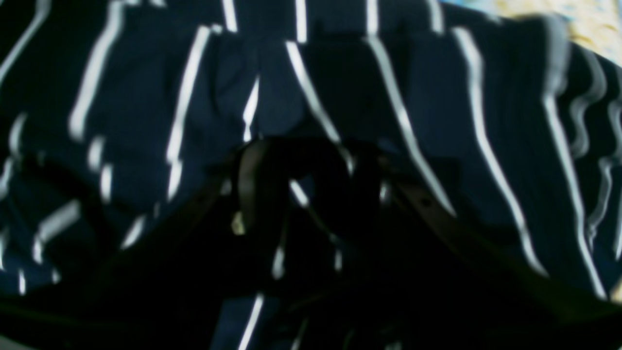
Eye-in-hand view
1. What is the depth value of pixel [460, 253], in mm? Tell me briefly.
The camera sees pixel [460, 253] at a depth of 60 mm.
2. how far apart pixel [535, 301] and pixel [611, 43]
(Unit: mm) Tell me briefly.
The 3D distance between pixel [535, 301] and pixel [611, 43] comes to 166 mm.
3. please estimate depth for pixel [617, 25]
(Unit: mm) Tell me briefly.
Relative to the camera, pixel [617, 25] sits at a depth of 130 mm.
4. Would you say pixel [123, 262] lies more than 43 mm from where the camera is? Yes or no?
Yes.
